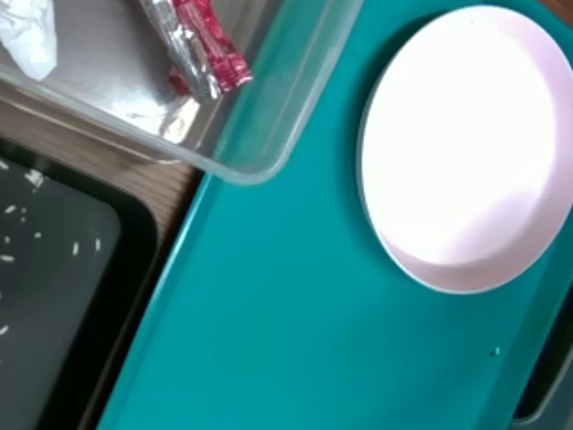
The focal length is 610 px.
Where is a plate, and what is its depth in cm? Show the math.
Position in the image: (474, 115)
Opposite edges: (471, 8), (471, 293)
Size in pixels = 293 - 8 = 285 px
True size ~ 18.6 cm
Depth = focal length * true size / size in pixels = 610 * 18.6 / 285 = 39.8 cm
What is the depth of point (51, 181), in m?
0.327
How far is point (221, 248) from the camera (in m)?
0.367
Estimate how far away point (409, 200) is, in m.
0.404
